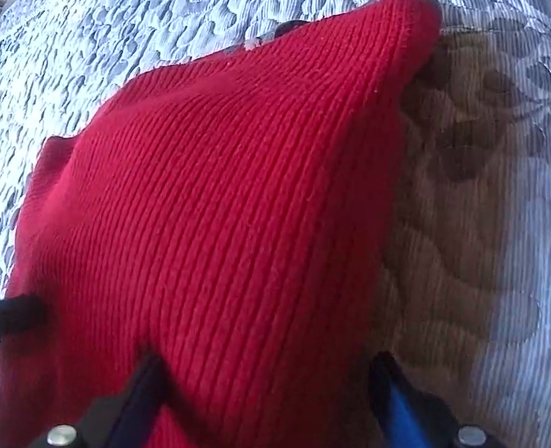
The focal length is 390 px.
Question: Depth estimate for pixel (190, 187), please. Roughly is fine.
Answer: About 5 inches.

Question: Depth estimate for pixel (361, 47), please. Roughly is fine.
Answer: About 5 inches.

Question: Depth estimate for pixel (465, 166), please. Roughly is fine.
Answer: About 5 inches.

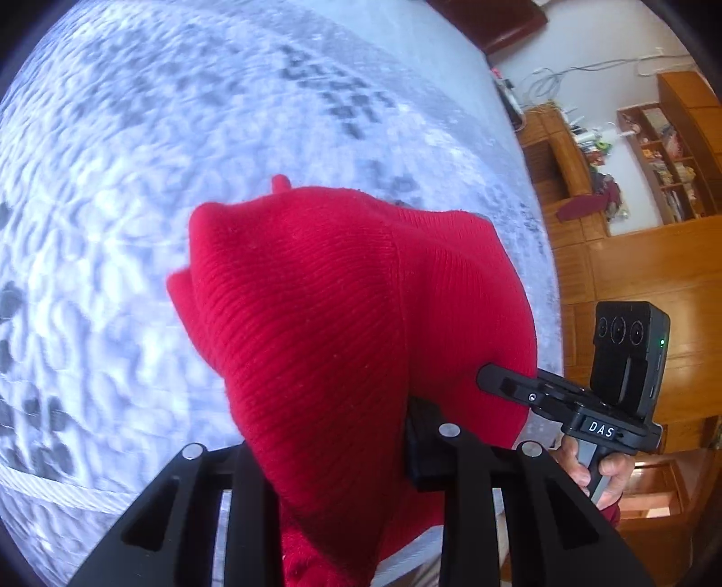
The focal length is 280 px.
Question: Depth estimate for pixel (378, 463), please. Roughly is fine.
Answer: About 3 inches.

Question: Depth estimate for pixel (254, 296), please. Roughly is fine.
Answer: About 3 inches.

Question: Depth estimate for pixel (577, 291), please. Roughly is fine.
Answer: About 55 inches.

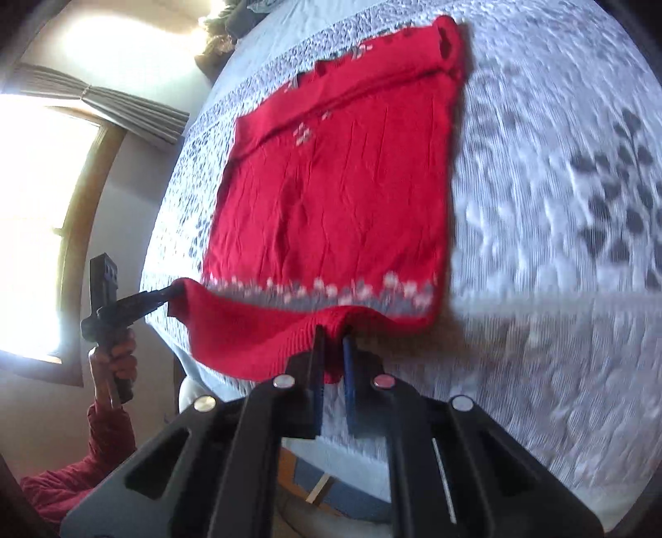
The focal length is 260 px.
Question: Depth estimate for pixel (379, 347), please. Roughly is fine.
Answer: About 8 inches.

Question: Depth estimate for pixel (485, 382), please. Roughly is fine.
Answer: About 6 inches.

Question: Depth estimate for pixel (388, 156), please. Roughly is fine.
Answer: About 9 inches.

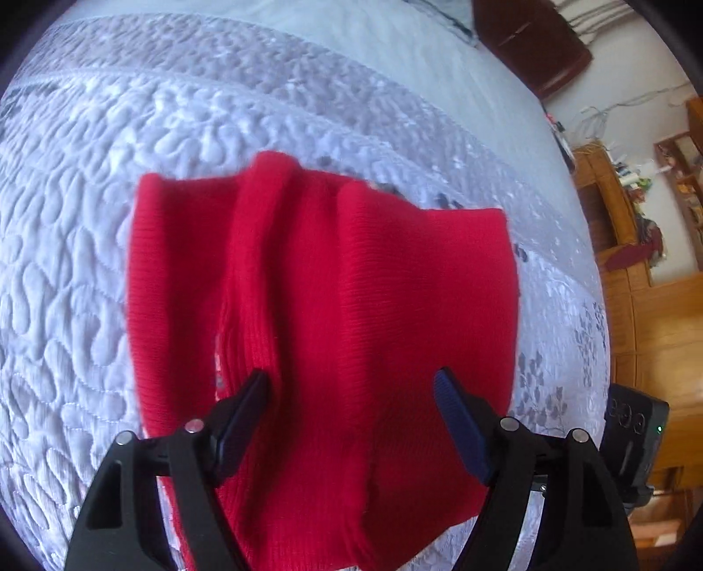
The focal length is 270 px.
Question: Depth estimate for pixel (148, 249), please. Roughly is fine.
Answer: About 4 inches.

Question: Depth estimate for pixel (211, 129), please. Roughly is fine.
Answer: About 6 inches.

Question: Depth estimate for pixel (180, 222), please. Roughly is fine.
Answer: About 4 inches.

